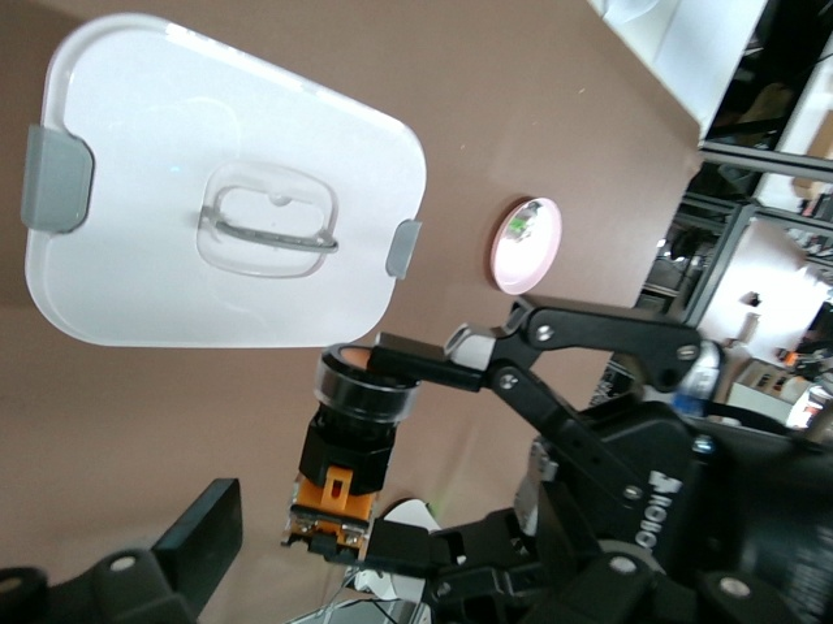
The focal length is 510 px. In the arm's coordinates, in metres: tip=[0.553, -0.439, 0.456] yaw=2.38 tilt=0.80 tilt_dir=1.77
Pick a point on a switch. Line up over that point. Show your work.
Switch: pixel (350, 441)
Spot straight below the gripper: (368, 487)
Offset right in the image ≈ 0.000 m
Offset up in the image ≈ 0.014 m
Image right, in the arm's axes = (cos(yaw), sin(yaw)) = (cos(2.38), sin(2.38)) = (-0.724, 0.690)
Image up, in the arm's axes = (-sin(yaw), cos(yaw)) = (-0.690, -0.724)
Move = offset right × image right + offset up × image up = 0.000 × (-0.724, 0.690) + 0.014 × (-0.690, -0.724) = (-0.010, -0.010) m
Goal = tip + move = (0.553, -0.439) + (-0.010, -0.010) = (0.543, -0.449) m
Length of the move = √((-0.010)² + (-0.010)²) = 0.014 m
Lined up to begin with (within 0.02 m)? 0.014 < 0.02, so yes
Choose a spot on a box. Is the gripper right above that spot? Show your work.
Box: pixel (156, 247)
Spot straight below the gripper: (368, 487)
Offset right in the image ≈ 0.015 m, after correcting for the viewing angle (in raw pixels, the point is left of the landing spot)
Offset up in the image ≈ -0.001 m
Image right, in the arm's axes = (cos(yaw), sin(yaw)) = (cos(2.38), sin(2.38)) = (-0.724, 0.690)
Image up, in the arm's axes = (-sin(yaw), cos(yaw)) = (-0.690, -0.724)
Move = offset right × image right + offset up × image up = 0.015 × (-0.724, 0.690) + (-0.001) × (-0.690, -0.724) = (-0.010, 0.011) m
Goal = tip + move = (0.553, -0.439) + (-0.010, 0.011) = (0.543, -0.428) m
Length of the move = √((-0.010)² + 0.011²) = 0.015 m
Lined up (within 0.02 m)? 0.015 < 0.02, so yes
